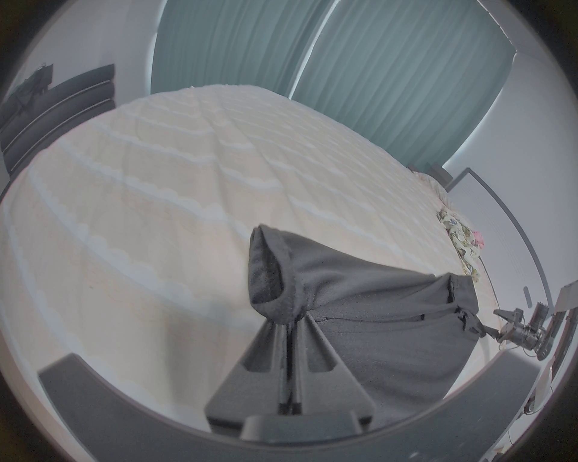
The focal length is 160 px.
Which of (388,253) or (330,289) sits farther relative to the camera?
(388,253)

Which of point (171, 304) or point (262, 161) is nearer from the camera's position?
point (171, 304)

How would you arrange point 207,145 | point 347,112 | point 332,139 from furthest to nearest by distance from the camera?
point 347,112 > point 332,139 > point 207,145

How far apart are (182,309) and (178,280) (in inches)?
0.85

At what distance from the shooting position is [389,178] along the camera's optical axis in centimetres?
50.8

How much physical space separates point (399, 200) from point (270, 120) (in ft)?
1.432

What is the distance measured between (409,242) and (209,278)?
0.347 meters

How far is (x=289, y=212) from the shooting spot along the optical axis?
17.8cm

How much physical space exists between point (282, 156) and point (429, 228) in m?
0.502

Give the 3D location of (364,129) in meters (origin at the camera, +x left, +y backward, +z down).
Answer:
(-0.708, -1.218, -0.953)

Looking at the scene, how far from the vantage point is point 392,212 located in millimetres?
317

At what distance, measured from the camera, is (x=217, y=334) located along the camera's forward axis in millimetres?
88

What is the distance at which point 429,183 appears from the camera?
3.288ft

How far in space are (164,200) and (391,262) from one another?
296mm

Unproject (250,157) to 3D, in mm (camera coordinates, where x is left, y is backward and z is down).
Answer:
(57, -215, -109)

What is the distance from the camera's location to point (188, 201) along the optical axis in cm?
13.8

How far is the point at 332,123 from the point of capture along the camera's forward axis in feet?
2.506

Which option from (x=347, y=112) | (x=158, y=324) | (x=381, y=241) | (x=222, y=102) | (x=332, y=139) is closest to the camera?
(x=158, y=324)

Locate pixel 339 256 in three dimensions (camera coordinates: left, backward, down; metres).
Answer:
(-0.052, -0.155, 0.026)

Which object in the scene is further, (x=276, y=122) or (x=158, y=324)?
(x=276, y=122)

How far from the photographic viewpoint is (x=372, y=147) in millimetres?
803

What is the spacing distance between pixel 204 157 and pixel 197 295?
0.582ft

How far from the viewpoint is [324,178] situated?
0.269m
